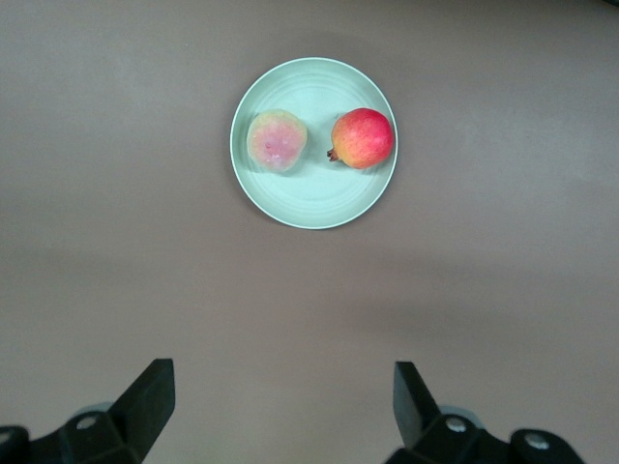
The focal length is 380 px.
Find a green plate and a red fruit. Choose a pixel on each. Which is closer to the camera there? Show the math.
Green plate: at (321, 193), depth ≈ 53.7 cm
Red fruit: at (362, 134), depth ≈ 45.7 cm
Depths: 45.7 < 53.7
Answer: red fruit
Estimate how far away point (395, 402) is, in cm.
14.6
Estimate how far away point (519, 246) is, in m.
0.565
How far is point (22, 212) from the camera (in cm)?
53.2
